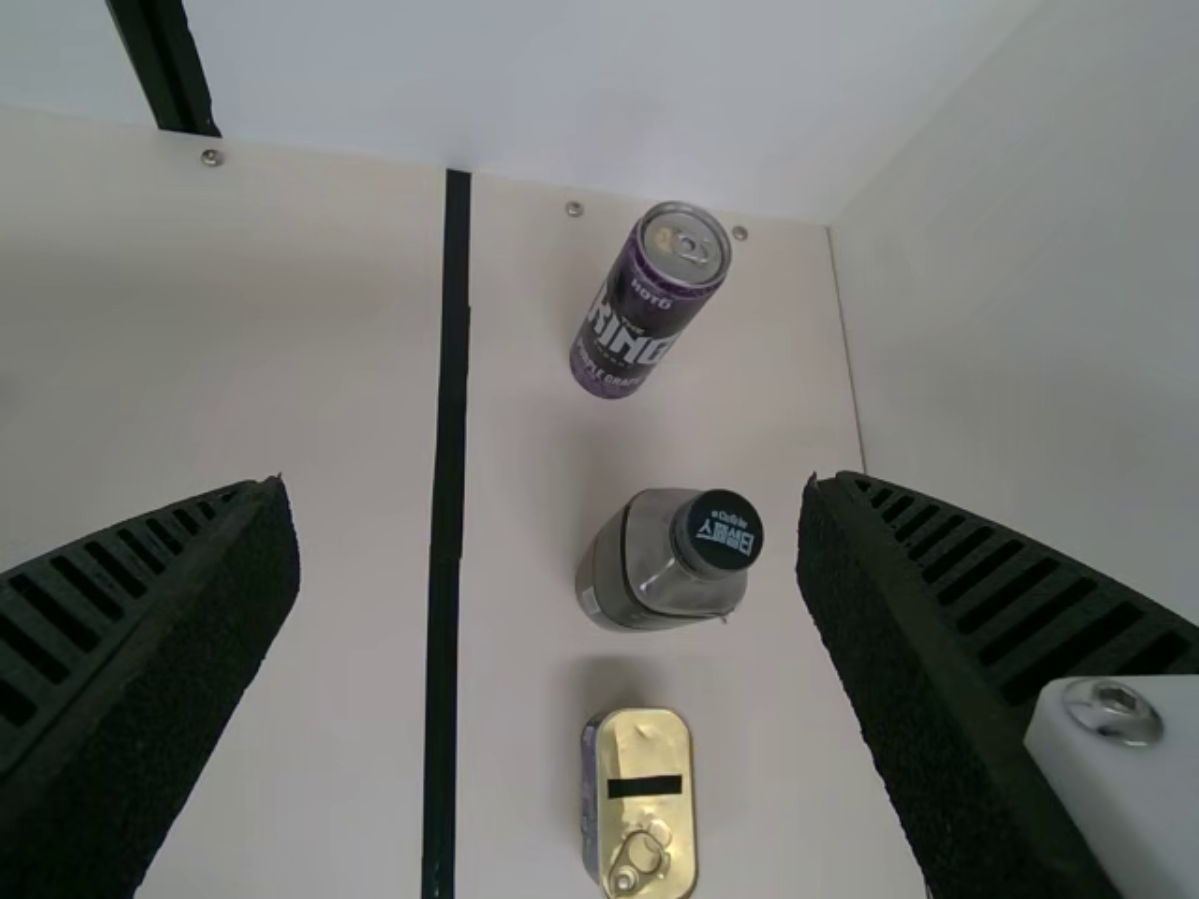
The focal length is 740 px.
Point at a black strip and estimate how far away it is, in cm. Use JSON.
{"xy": [152, 27], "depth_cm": 43.0}
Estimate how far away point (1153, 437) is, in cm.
35.6
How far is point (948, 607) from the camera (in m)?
0.078
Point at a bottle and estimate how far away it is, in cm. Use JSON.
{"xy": [667, 562], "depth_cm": 34.7}
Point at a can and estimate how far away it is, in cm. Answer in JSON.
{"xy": [671, 263], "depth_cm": 39.2}
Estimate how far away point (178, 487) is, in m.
0.429
